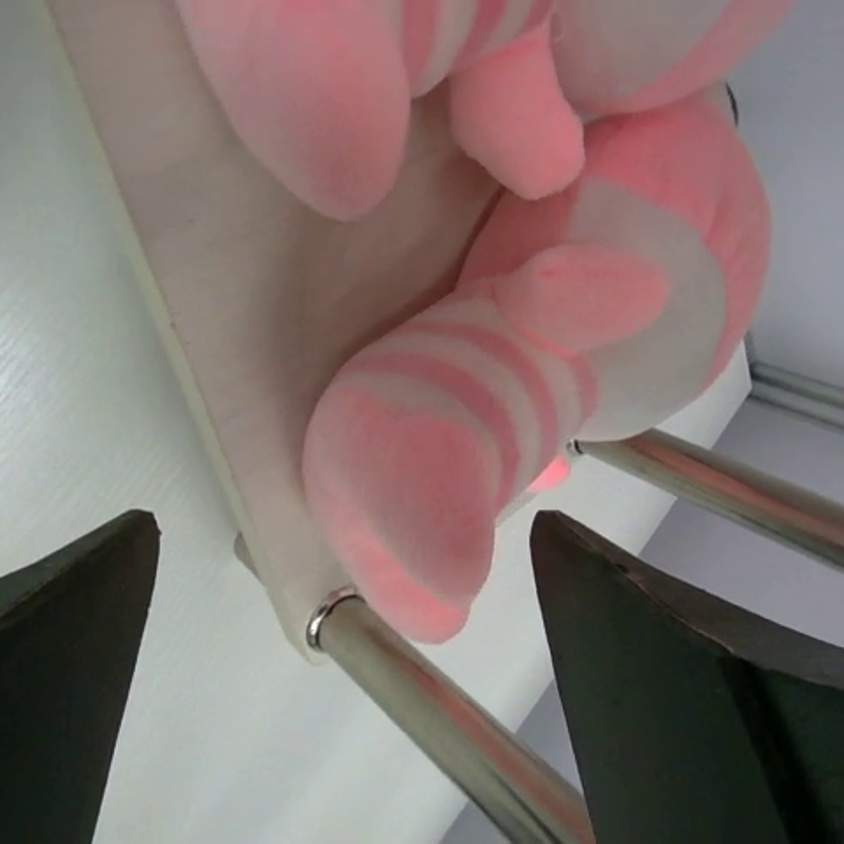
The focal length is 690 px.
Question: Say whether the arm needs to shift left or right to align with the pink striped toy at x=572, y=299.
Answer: right

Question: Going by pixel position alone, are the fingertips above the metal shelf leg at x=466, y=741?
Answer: yes

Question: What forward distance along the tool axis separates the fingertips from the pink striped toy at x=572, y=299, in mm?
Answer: approximately 66 millimeters

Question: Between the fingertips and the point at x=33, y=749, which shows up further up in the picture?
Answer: the fingertips

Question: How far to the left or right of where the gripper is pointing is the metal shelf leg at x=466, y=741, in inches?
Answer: right 1.5 inches

